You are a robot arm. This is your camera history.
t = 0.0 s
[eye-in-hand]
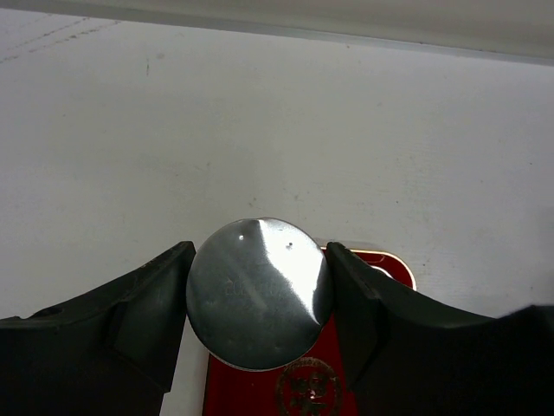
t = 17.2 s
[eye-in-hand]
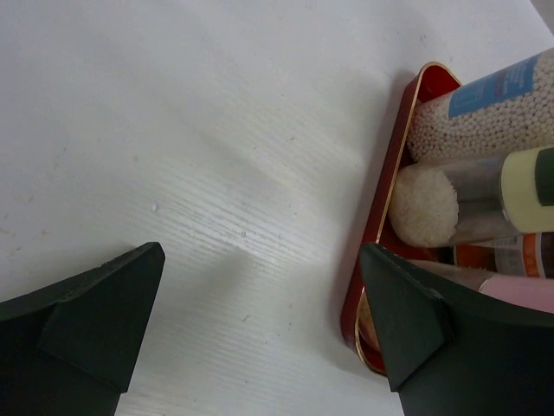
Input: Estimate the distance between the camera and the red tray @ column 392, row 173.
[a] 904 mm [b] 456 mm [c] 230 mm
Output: [c]
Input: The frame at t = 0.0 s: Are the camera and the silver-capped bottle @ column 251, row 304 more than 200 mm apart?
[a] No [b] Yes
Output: [a]
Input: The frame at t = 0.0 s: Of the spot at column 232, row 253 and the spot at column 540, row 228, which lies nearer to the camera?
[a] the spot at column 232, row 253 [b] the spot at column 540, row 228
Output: [a]
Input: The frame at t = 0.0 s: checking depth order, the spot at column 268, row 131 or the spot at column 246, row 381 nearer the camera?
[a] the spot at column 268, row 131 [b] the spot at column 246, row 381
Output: [b]
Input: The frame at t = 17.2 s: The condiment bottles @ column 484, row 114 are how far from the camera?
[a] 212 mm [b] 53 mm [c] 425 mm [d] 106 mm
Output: [a]
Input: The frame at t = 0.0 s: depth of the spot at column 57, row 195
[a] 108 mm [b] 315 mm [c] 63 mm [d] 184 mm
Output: [b]
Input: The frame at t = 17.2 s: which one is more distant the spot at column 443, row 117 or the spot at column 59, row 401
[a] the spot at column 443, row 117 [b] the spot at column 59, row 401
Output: [a]
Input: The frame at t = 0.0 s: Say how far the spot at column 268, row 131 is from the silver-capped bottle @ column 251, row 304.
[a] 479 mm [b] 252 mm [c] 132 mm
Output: [b]
